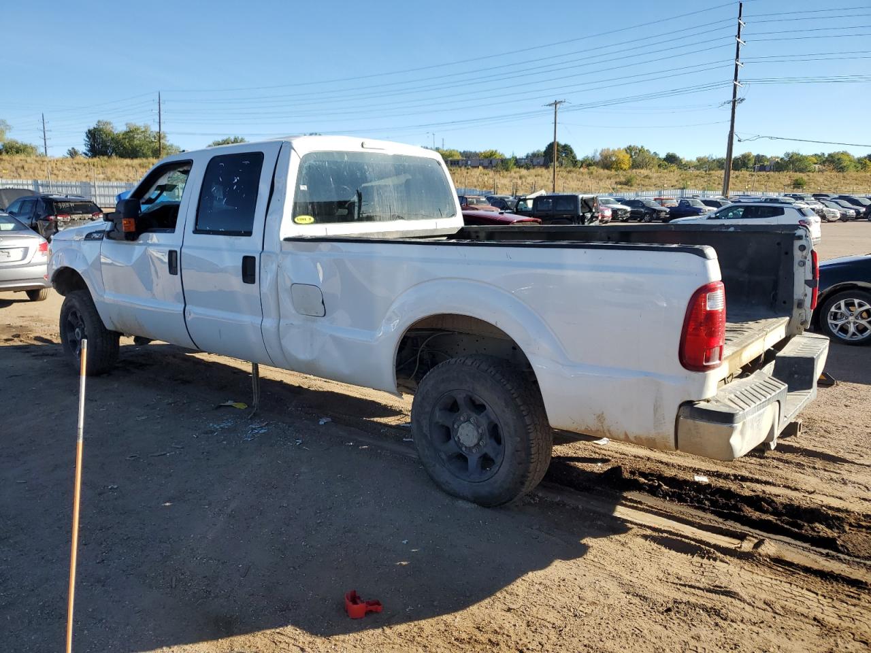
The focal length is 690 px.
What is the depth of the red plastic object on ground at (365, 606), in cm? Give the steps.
Edge pixels: (344, 605), (382, 605)
Real size ≈ 16.9 cm
Size in pixels = 382 − 344 = 38 px
Depth = focal length × real size / size in pixels = 690 × 16.9 / 38 = 306.9 cm
